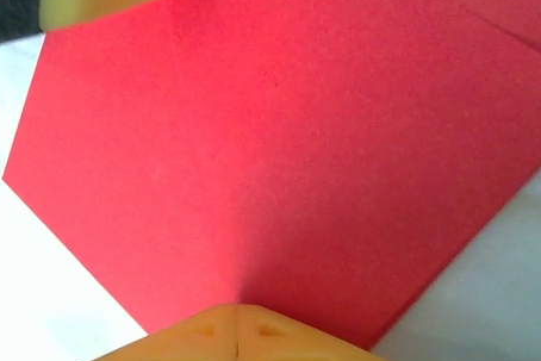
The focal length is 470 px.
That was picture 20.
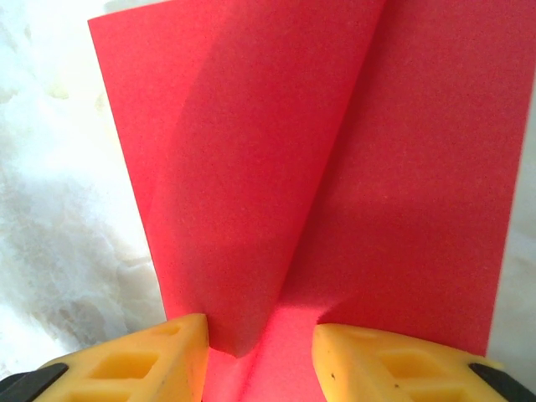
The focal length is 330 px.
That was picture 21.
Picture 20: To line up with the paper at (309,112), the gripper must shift right.
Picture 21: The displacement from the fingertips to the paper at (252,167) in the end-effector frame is 0.4 cm left, 4.8 cm up and 0.1 cm forward.
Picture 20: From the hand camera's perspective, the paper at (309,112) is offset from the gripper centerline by 4.4 cm up.
